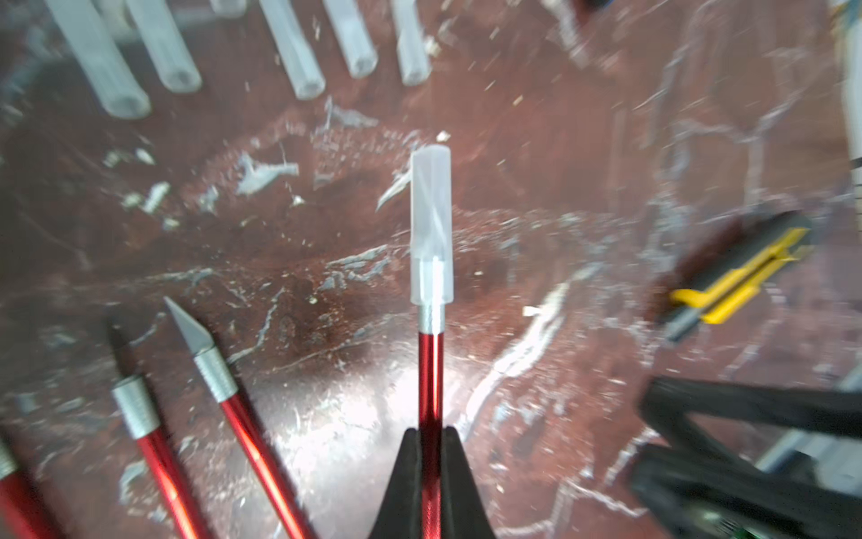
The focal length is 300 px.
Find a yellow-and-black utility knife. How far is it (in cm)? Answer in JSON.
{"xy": [723, 289], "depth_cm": 19.4}
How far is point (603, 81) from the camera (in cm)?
18.0
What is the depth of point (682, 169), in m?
0.204
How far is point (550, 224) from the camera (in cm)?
17.4
